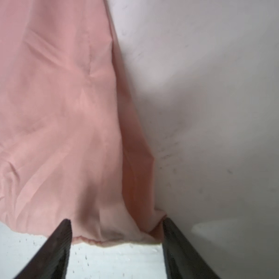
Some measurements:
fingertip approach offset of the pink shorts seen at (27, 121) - 2 inches
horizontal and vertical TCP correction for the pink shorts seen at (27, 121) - left by 3 inches and up by 2 inches
